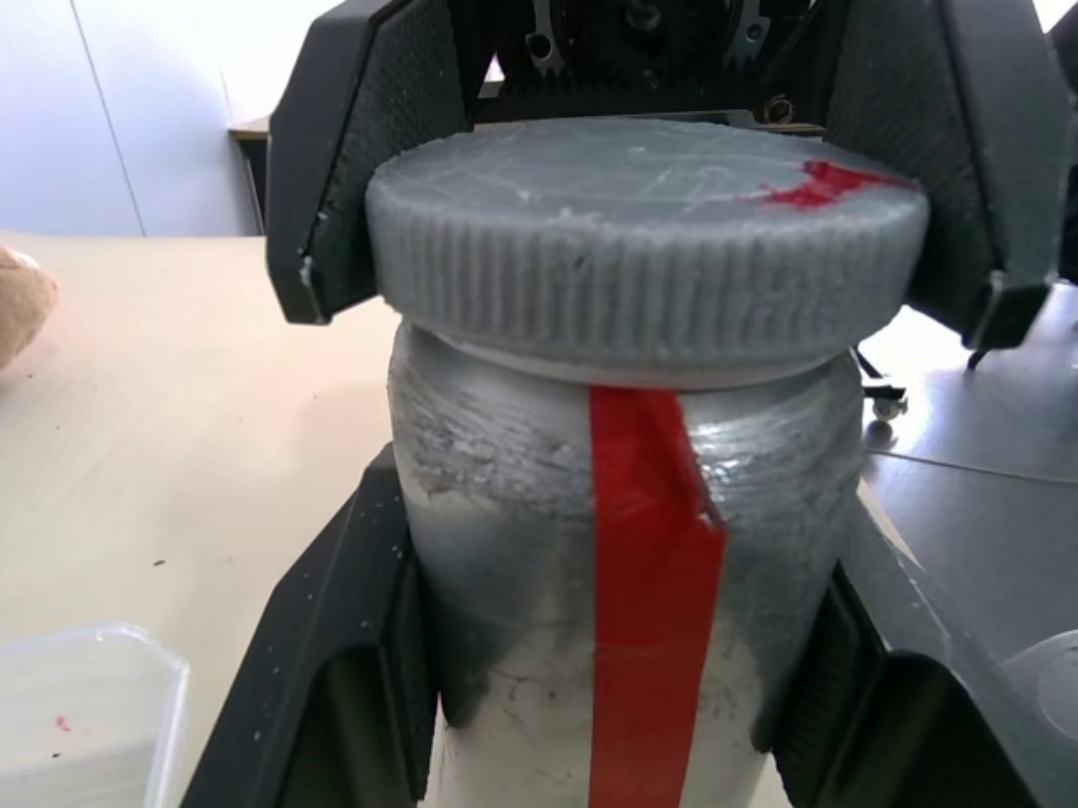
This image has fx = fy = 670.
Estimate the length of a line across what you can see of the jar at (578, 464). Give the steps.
Actual span ~ 4.3 cm
Edge pixels: (398, 464), (859, 464)
Span in pixels = 859 - 398 = 461 px
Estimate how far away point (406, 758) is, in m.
0.066
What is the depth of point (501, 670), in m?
0.064
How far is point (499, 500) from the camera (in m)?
0.057
